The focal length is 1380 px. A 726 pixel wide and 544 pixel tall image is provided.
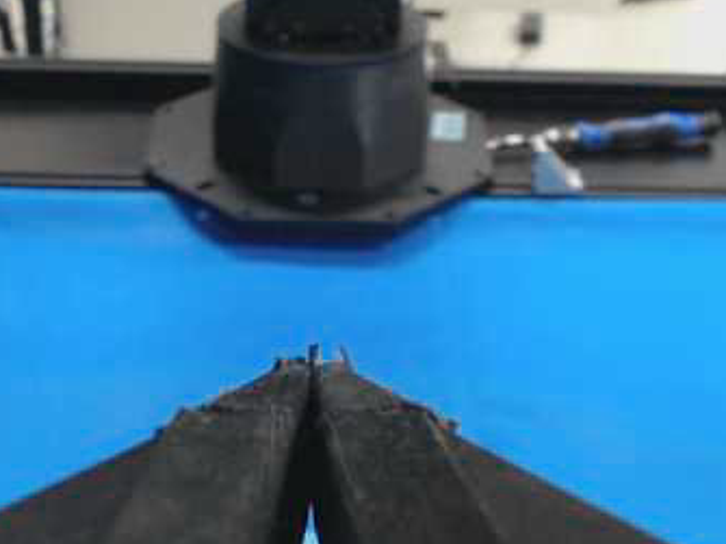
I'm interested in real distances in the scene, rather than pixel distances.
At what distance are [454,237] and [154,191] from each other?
0.599 ft

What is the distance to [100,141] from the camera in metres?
0.895

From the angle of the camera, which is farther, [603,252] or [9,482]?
[603,252]

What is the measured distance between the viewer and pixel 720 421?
637mm

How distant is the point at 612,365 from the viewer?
0.676 metres

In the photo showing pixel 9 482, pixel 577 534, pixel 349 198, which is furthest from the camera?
pixel 349 198

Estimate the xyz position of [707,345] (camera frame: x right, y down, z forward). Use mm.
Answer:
(172, 37, 696)

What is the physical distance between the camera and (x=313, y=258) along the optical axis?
76.0 centimetres

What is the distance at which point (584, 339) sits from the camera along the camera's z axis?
696 mm

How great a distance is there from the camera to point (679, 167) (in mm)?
890

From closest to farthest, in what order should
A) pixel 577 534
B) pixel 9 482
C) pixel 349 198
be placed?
pixel 577 534
pixel 9 482
pixel 349 198

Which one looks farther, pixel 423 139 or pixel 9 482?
pixel 423 139

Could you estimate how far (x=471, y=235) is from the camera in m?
0.792

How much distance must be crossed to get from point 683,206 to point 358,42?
228 millimetres

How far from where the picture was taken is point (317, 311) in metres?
0.711

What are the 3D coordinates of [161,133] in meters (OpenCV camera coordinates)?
(-0.126, -0.087, 0.862)

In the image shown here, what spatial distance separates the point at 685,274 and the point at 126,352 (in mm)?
307

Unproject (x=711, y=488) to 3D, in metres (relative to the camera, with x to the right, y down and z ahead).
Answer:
(0.149, 0.093, 0.592)

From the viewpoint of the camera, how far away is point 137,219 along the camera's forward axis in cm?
79.4

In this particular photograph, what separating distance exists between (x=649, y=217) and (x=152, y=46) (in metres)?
0.774

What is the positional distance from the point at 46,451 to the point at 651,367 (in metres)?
0.291

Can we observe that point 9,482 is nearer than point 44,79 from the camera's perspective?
Yes
